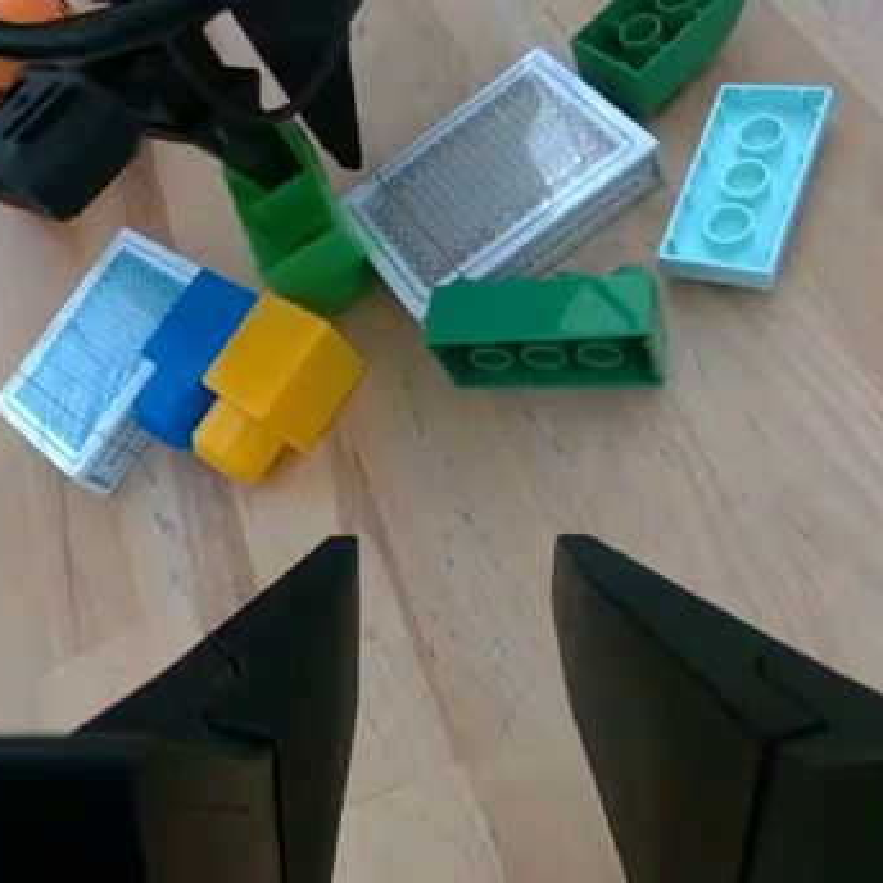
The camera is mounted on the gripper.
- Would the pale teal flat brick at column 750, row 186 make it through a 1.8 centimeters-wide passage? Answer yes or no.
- No.
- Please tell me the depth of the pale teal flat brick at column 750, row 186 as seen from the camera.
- Roughly 241 millimeters from the viewpoint.
